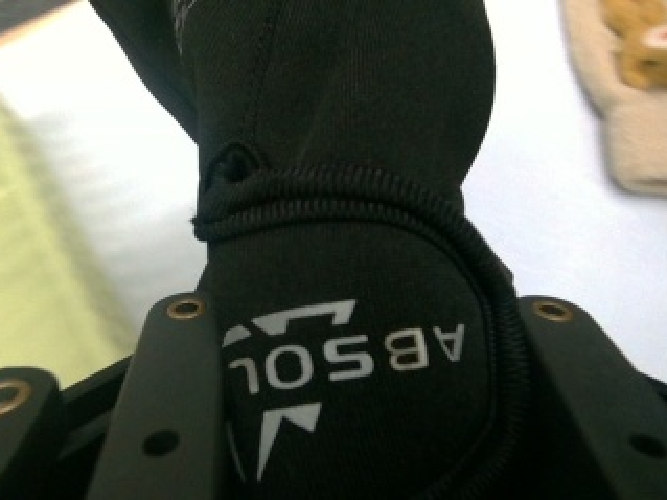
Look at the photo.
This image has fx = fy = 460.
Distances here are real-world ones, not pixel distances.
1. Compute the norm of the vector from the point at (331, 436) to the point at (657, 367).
The actual distance between the point at (331, 436) and the point at (657, 367) is close to 22.9 cm.
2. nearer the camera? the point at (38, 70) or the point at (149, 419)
Weighing the point at (38, 70) against the point at (149, 419) for camera distance, the nearer is the point at (149, 419).
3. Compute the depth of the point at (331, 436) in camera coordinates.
The camera is separated from the point at (331, 436) by 6.2 cm.
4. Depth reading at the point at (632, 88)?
In camera coordinates, the point at (632, 88) has a depth of 26.9 cm.
